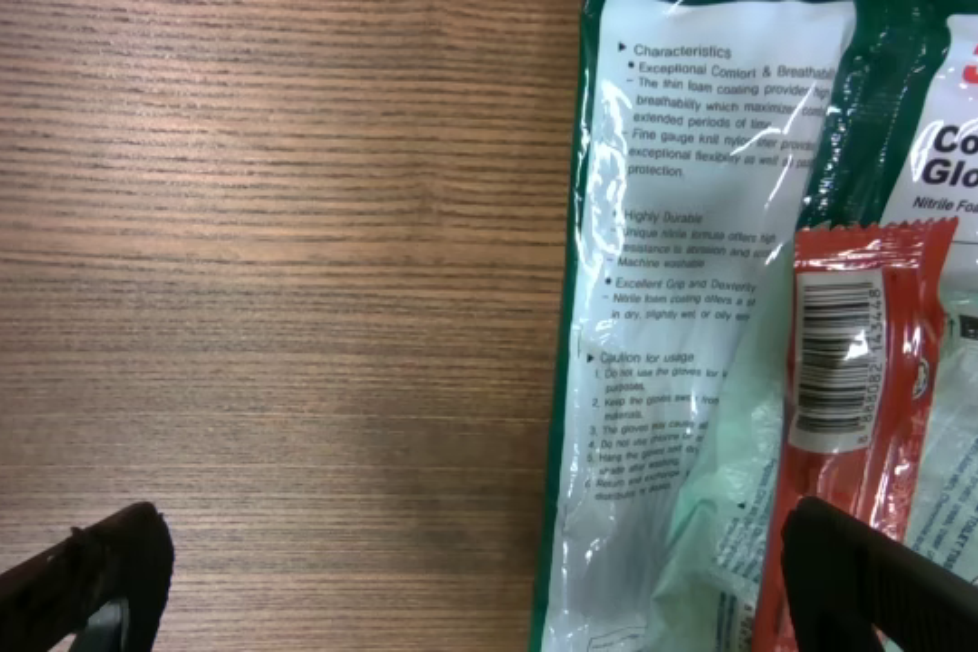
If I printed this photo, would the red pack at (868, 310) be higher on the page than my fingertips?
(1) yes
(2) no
(1) yes
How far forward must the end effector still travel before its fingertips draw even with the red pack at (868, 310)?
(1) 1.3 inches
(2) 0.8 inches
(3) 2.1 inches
(2) 0.8 inches
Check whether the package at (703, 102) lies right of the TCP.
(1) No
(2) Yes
(2) Yes
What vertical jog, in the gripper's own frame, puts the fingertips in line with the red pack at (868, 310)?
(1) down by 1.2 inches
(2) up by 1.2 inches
(2) up by 1.2 inches
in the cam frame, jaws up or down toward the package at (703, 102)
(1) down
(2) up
(2) up
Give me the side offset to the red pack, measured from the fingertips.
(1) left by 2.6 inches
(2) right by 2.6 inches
(2) right by 2.6 inches
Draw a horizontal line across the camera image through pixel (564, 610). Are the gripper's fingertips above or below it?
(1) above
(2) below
(1) above
